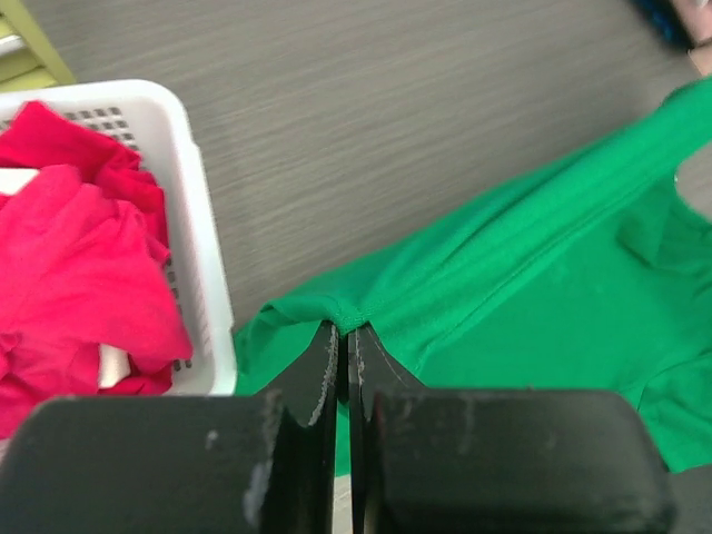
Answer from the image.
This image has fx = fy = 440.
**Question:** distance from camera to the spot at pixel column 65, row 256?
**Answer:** Looks like 293 millimeters.

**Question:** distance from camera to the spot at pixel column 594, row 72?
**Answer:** Looks like 534 millimeters.

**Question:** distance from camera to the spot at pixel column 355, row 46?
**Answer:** Looks like 491 millimeters.

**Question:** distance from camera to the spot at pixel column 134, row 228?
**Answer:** Looks like 324 millimeters.

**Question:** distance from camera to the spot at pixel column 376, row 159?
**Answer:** Looks like 461 millimeters.

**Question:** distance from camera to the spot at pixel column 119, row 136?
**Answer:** Looks like 359 millimeters.

